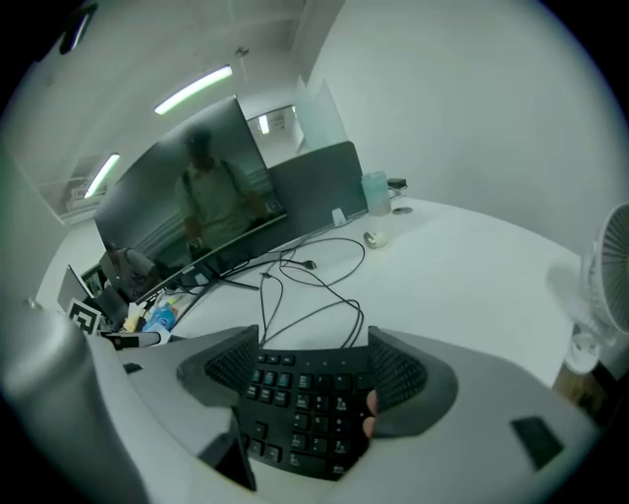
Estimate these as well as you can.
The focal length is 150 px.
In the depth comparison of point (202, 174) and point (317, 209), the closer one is point (202, 174).
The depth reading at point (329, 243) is 16.1 in.
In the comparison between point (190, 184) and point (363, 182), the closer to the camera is point (190, 184).
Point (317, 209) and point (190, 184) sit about 14.3 in from each other.
